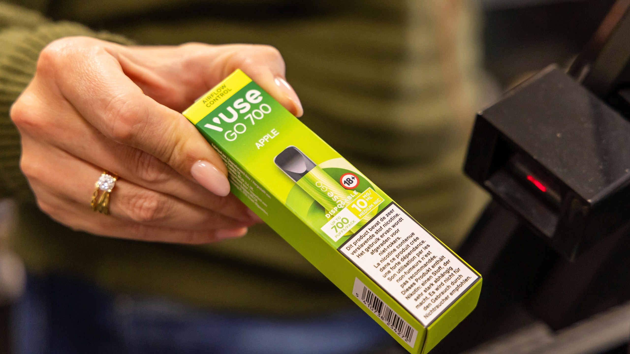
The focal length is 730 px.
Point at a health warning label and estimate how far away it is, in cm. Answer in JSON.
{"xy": [409, 263], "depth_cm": 24.7}
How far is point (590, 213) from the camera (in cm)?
25.1
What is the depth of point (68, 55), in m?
0.288
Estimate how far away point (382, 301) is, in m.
0.246
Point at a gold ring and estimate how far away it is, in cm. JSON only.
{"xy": [106, 190], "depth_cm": 30.4}
